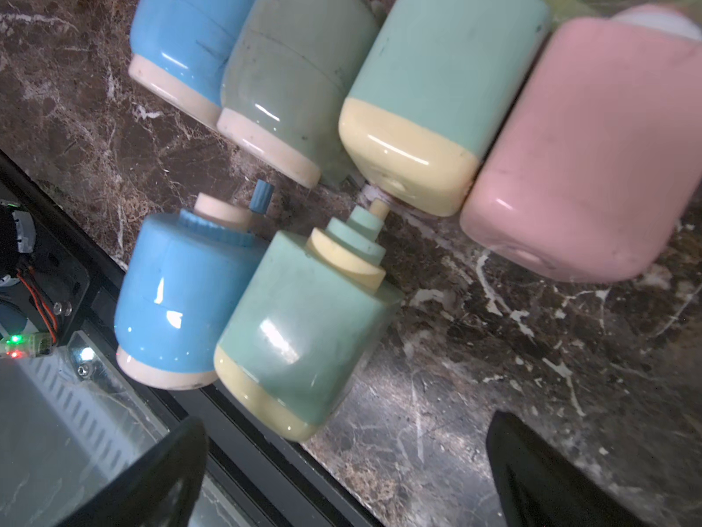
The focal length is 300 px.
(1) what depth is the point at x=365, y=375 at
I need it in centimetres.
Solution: 18.1 cm
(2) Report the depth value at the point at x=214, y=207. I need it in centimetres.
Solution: 13.2 cm
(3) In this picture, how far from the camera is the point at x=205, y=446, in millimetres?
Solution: 97 mm
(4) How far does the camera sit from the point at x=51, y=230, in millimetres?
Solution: 248 mm
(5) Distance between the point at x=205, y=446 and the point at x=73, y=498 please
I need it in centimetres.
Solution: 25.7 cm
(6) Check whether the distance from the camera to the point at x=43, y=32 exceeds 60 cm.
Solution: No
